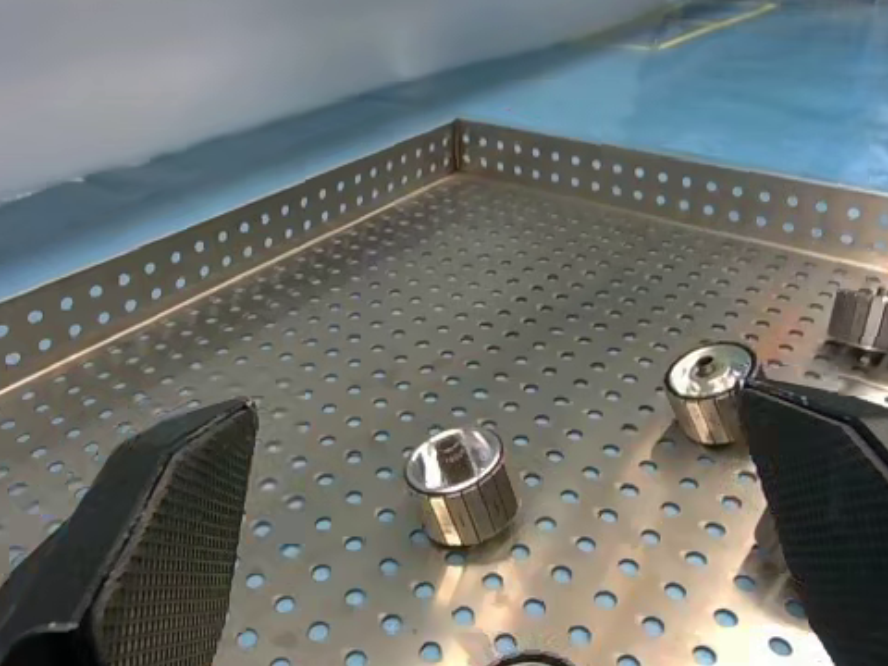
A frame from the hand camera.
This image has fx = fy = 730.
> how wide the round ridged roller at (457, 481) is in centimetres?
around 3.2 centimeters
> Estimate the distance from the camera to the round ridged roller at (457, 481). Answer in centimetres.
around 25.3 centimeters
